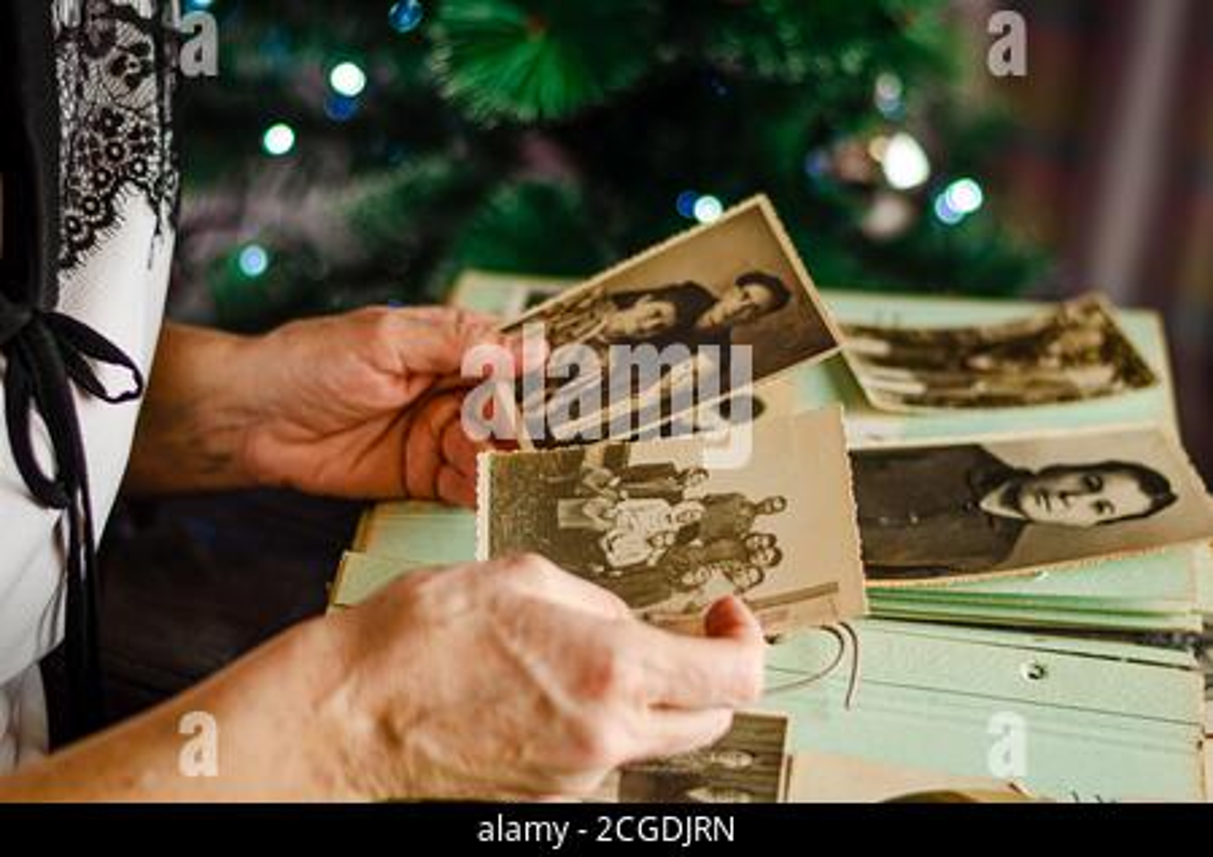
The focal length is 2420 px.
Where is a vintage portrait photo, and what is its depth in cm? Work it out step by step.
Position in the image: (691, 521)
Endpoints: (481, 505), (855, 537)
Size in pixels = √((855 − 481)² + (537 − 505)²) = 375 px
Physical size ≈ 11.6 cm
Distance from the camera = focal length × physical size / size in pixels = 2420 × 11.6 / 375 = 74.9 cm
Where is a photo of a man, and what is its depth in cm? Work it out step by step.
Position in the image: (672, 330)
Endpoints: (518, 405), (804, 270)
Size in pixels = √((804 − 518)² + (405 − 270)²) = 316 px
Physical size ≈ 10.8 cm
Distance from the camera = focal length × physical size / size in pixels = 2420 × 10.8 / 316 = 82.7 cm
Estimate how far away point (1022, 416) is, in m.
0.856
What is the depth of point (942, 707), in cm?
71.7
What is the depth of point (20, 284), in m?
0.753
